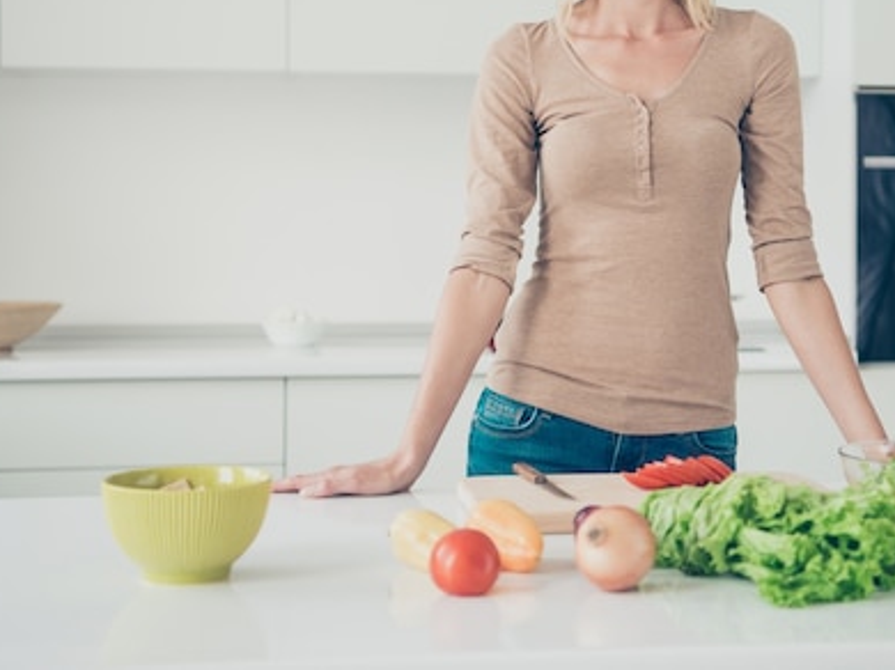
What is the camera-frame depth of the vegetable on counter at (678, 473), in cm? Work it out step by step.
Edge pixels: (623, 477), (730, 467)
Real span across the line of sight ≈ 11.1 cm
Span in the image = √((730 - 623)² + (477 - 467)²) = 107 px
Focal length ≈ 1590 px
Distance = focal length · real span / span in the image = 1590 · 11.1 / 107 = 164.9 cm
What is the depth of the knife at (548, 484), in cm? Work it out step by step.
Edge pixels: (514, 464), (576, 500)
Real span across the line of sight ≈ 7.8 cm
Span in the image = √((576 - 514)² + (500 - 464)²) = 72 px
Distance = focal length · real span / span in the image = 1590 · 7.8 / 72 = 172.2 cm
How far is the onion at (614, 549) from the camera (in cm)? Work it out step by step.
Edge pixels: (614, 505), (614, 592)
Real span across the line of sight ≈ 7.4 cm
Span in the image = 592 - 505 = 87 px
Distance = focal length · real span / span in the image = 1590 · 7.4 / 87 = 135.2 cm
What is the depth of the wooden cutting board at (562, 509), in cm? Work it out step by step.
Edge pixels: (459, 499), (648, 495)
Real span across the line of sight ≈ 19.5 cm
Span in the image = √((648 - 459)² + (499 - 495)²) = 189 px
Distance = focal length · real span / span in the image = 1590 · 19.5 / 189 = 164.0 cm
